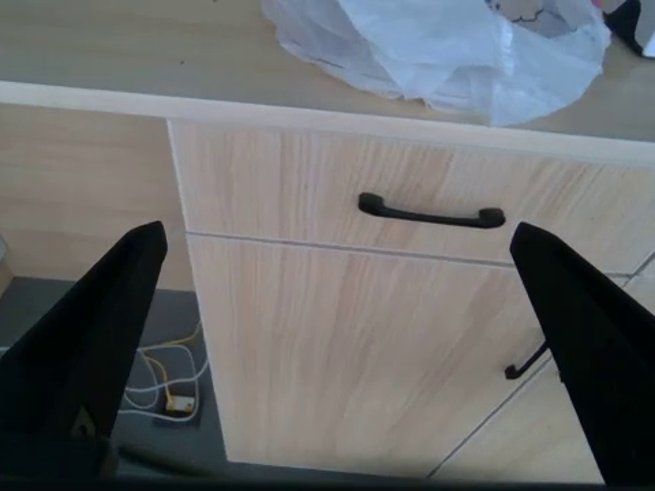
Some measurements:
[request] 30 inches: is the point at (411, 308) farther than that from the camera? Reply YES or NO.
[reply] NO
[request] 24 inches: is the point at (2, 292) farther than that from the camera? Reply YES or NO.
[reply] YES
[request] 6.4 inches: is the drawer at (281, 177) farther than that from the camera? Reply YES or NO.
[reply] YES
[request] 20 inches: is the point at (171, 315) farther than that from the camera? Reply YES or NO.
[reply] YES
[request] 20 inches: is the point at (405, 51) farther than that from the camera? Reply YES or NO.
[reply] NO
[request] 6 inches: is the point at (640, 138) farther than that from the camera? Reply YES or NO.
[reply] YES
